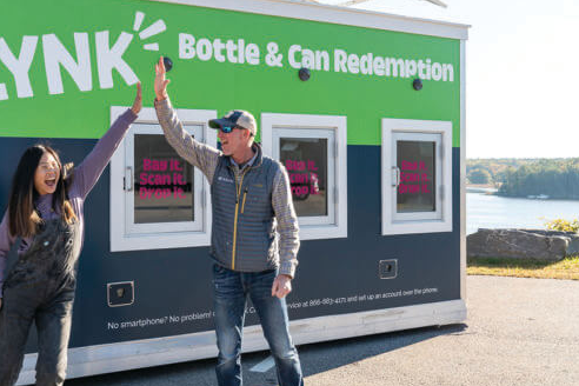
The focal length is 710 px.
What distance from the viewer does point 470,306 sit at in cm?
795

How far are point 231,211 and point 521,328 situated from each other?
4178mm

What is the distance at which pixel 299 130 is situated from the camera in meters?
5.73

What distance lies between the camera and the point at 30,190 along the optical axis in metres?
3.50

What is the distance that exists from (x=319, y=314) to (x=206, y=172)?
233 cm

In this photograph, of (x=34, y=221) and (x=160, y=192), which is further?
(x=160, y=192)

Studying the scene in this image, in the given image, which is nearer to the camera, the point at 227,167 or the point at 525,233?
the point at 227,167

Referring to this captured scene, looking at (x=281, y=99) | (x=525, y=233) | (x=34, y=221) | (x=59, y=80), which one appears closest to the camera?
(x=34, y=221)

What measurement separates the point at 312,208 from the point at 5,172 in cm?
246

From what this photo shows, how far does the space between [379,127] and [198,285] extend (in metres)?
2.16

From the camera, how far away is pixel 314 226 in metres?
5.73

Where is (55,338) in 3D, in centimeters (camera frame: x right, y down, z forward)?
(-119, 74, 355)

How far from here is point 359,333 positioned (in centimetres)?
603

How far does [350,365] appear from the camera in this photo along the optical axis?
539 cm

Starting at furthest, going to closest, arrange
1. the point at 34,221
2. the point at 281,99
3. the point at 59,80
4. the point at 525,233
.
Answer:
the point at 525,233
the point at 281,99
the point at 59,80
the point at 34,221

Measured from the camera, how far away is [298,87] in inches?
223

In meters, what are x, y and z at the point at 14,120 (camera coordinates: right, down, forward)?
(-1.75, -0.46, 4.36)

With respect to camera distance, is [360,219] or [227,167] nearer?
[227,167]

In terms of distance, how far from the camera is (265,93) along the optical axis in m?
5.47

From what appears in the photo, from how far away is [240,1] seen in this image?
5.28 meters

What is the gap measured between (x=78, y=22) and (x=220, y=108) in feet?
4.02

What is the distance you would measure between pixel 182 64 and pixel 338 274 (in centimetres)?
215

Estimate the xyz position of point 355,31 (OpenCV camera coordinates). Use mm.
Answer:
(560, -1371, 5985)
